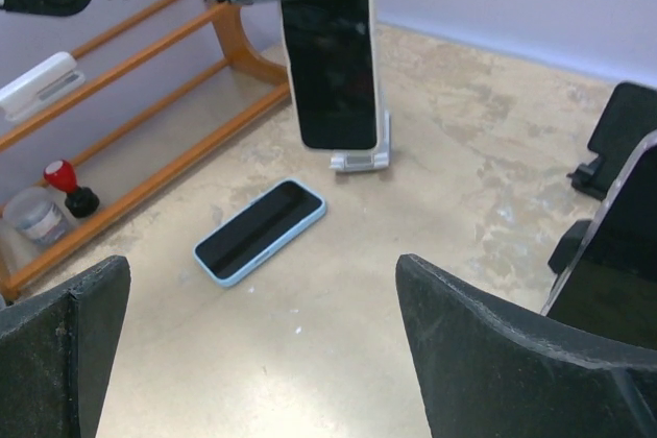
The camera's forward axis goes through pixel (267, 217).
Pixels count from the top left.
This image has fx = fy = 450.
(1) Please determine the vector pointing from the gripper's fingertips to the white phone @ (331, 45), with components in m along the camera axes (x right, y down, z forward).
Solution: (0.051, -0.148, 0.200)
